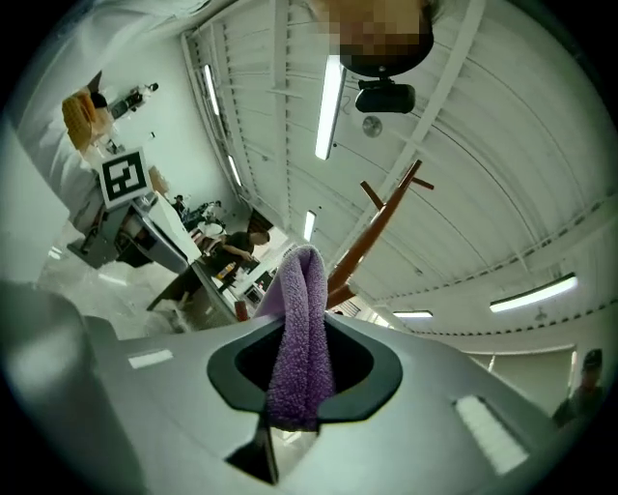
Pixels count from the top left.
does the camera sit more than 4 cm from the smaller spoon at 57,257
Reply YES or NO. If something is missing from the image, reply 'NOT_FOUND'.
NOT_FOUND

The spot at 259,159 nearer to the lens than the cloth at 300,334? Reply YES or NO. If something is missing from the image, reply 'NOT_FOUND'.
NO

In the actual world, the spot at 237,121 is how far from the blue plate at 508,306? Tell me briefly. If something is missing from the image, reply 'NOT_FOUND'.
NOT_FOUND

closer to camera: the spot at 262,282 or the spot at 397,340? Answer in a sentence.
Looking at the spot at 262,282 and the spot at 397,340, what sits nearer the lens is the spot at 397,340.

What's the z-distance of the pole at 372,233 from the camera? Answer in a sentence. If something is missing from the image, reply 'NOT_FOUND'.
From the viewpoint of this photo, the pole at 372,233 is 28 cm away.

